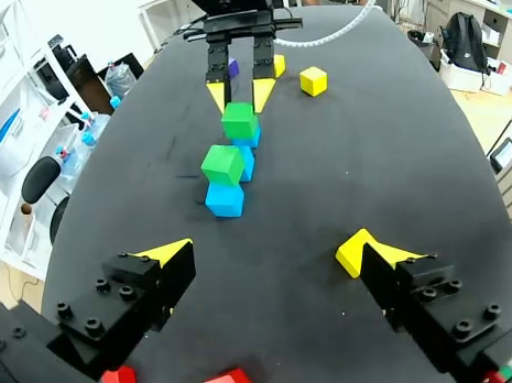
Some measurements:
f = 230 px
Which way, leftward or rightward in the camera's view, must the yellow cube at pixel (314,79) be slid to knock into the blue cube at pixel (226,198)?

Leftward

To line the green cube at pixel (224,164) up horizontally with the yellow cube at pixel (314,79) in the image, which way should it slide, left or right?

Right

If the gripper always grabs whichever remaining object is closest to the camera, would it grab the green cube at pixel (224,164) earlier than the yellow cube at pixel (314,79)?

Yes

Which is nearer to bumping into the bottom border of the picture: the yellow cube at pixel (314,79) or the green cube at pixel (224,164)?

The green cube

